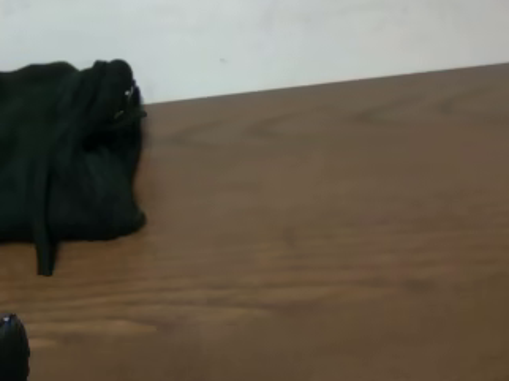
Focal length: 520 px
required lateral move for the dark cloth at (2, 165): Left
the dark cloth at (2, 165) depth along approach from the gripper tips: 293 mm
